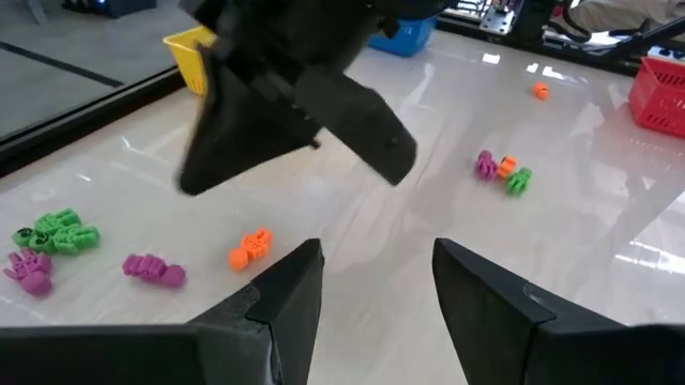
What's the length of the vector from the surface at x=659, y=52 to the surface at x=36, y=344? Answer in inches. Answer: 34.2 inches
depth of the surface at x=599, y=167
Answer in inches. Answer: 15.3 inches
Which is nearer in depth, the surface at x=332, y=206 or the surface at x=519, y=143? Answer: the surface at x=332, y=206
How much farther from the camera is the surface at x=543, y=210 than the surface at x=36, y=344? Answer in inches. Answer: 11.3 inches
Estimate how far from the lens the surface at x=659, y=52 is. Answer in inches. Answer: 24.0 inches
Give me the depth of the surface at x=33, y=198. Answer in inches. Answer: 9.9 inches
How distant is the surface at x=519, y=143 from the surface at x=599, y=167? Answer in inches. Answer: 3.6 inches
